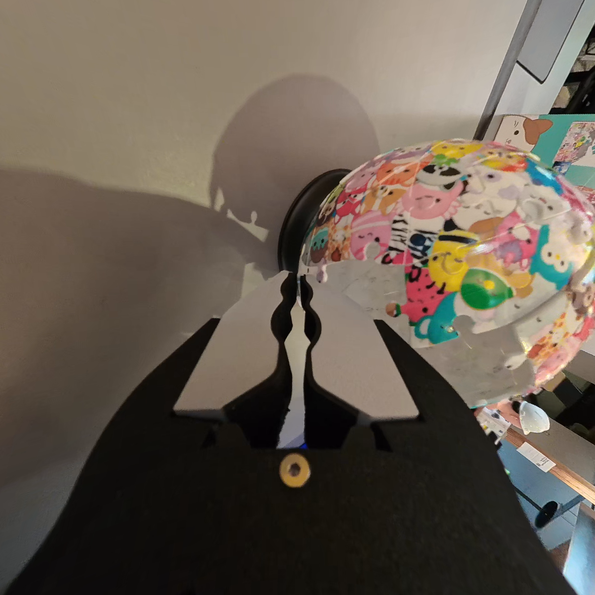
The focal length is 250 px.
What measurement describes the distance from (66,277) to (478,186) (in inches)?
6.02

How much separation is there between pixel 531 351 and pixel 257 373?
8.7 cm

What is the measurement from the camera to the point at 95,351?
0.12 metres

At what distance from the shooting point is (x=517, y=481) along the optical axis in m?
4.09

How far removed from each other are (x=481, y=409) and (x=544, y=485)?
135.44 inches

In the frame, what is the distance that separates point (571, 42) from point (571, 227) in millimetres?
370

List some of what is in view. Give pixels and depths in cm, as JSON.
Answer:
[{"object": "wood-edged desk", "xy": [568, 477], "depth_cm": 340.6}]

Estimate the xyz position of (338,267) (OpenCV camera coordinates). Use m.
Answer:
(0.016, -0.012, 0.100)

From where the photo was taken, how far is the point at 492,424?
2.28 meters

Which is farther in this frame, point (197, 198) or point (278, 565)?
point (197, 198)

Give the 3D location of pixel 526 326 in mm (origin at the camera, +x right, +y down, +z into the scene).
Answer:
(70, 9, 76)

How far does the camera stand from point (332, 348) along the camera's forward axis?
0.08 metres

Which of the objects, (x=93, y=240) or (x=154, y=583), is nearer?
(x=154, y=583)

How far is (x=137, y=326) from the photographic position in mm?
127

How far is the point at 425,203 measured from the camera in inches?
3.22

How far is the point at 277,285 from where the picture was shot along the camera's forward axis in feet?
0.37

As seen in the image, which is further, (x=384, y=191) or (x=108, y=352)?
(x=108, y=352)

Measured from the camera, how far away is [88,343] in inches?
4.57
